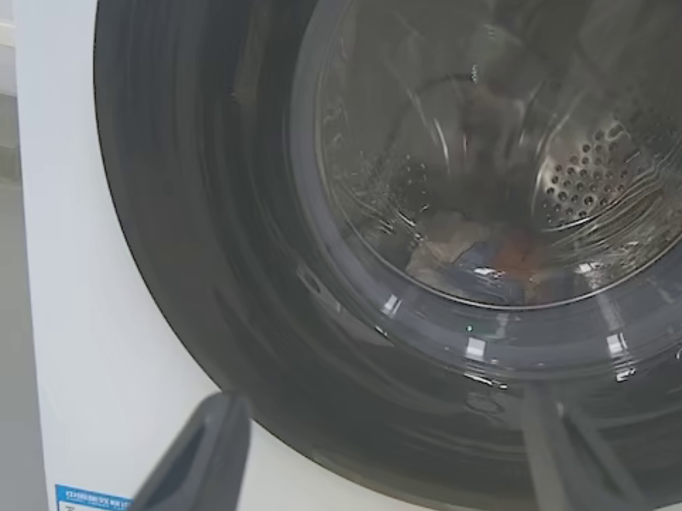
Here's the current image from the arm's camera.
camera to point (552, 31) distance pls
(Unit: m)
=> 0.363
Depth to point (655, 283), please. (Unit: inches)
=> 16.2
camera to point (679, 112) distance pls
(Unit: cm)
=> 37.1
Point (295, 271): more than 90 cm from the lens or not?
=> no
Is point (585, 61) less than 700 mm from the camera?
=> yes
